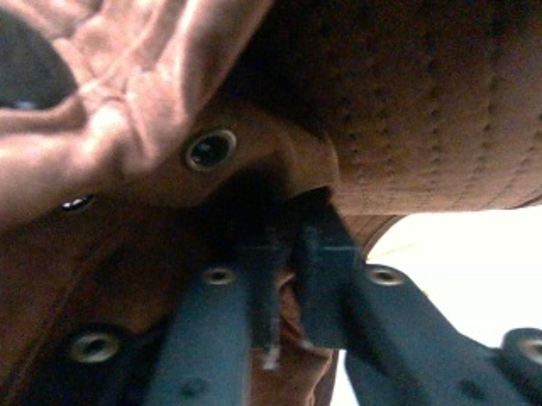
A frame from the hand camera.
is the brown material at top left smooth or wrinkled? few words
wrinkled and creased
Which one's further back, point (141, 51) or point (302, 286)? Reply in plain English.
Point (302, 286) is farther.
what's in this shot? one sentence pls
A close-up of brown leather-like material with metal eyelets and a stitched or perforated panel, with dark gripper fingers reaching in from the bottom.
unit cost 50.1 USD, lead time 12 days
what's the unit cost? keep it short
50.1 USD
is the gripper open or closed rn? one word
Closed
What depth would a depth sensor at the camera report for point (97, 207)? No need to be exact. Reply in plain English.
Roughly 3 inches from the viewpoint.
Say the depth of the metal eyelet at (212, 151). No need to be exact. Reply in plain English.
That's 3 inches.
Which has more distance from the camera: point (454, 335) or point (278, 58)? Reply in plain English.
Point (278, 58) lies farther out.
